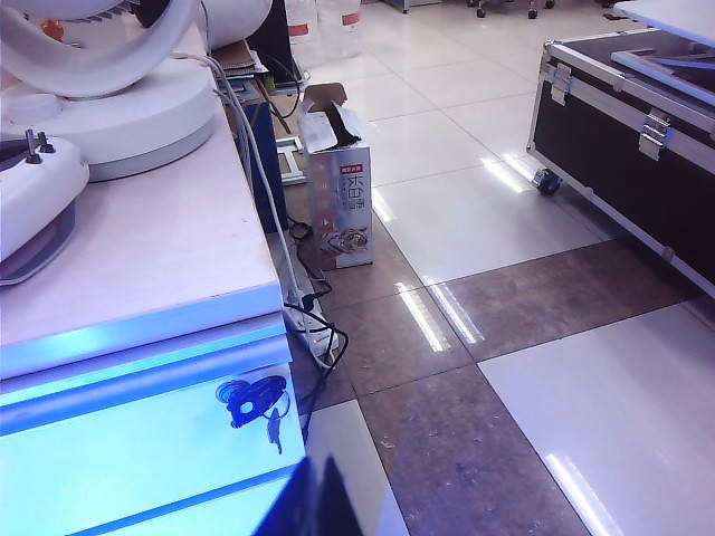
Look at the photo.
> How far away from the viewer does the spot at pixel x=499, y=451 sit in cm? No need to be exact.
107
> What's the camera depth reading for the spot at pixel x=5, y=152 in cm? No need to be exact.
36
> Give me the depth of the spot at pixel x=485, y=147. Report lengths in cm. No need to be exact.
220
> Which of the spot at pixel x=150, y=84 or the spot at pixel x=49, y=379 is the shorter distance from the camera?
spot at pixel x=49, y=379
